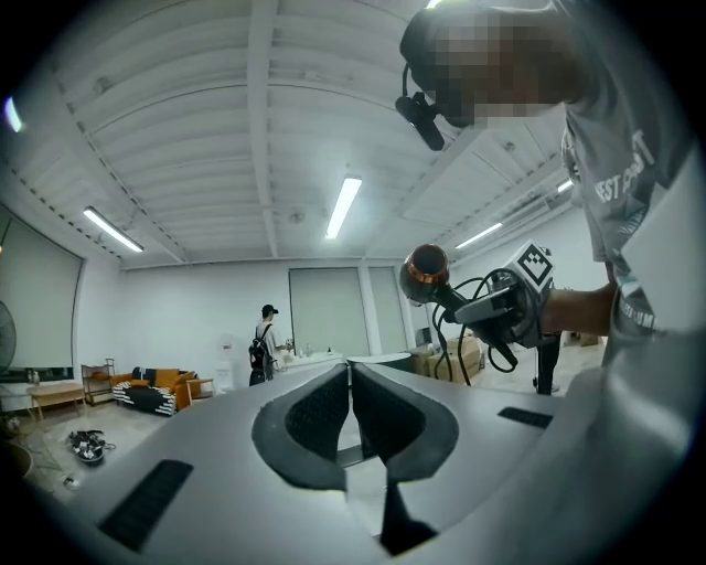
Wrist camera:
Question: What distance is the spot at pixel x=267, y=230 from the camera at in centimetres?
Answer: 215cm

Question: Is the distance from the camera to the spot at pixel x=216, y=268 smaller than the distance from the camera to the spot at pixel x=269, y=329?
Answer: nope

Question: How far is the spot at pixel x=247, y=373 from me, looking through this camera in centimetres?
Answer: 242cm

Question: The spot at pixel x=376, y=256 is how far from the camera in centimetres?
Answer: 395cm

Question: the depth at the spot at pixel x=350, y=222 in centimetres?
Answer: 267cm

Question: In three-dimensional space, how far apart are the spot at pixel x=267, y=230 and the spot at pixel x=216, y=268 in centimetres?
Answer: 159cm

Question: Say the depth of the spot at pixel x=204, y=223. (Unit: centimetres)
Answer: 191cm

Question: Distance between the spot at pixel x=247, y=373 and the spot at pixel x=376, y=256 please
(Unit: centimetres)
Answer: 363cm

